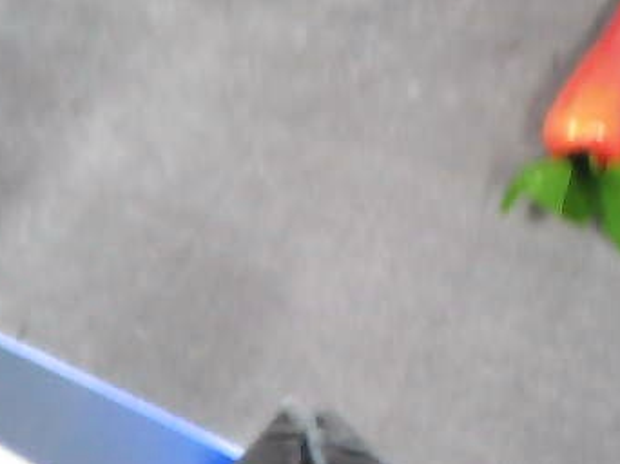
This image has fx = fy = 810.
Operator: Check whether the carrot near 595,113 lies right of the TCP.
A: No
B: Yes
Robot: B
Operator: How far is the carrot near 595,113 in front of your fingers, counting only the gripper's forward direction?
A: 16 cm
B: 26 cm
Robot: B
